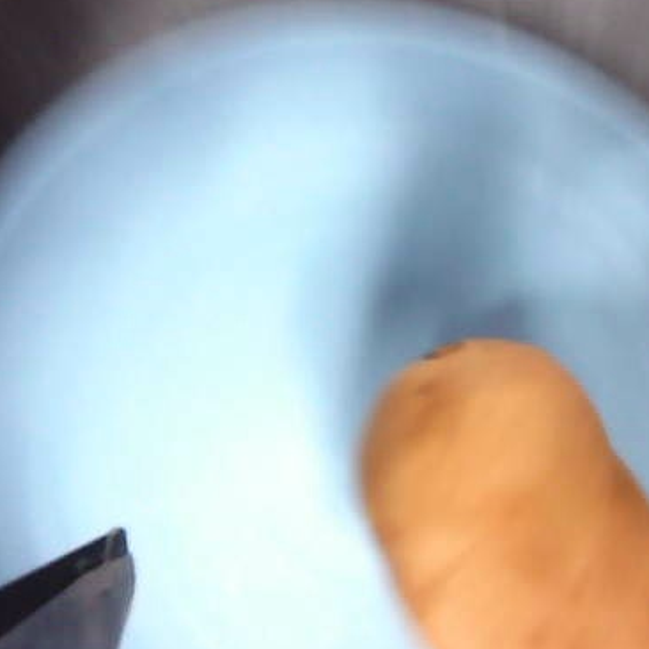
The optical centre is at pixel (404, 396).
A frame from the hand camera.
With axes x right, y down, z forward, give the vector in centimetres that goes from the camera to the brown potato. (2.2, 2.6, 15.0)
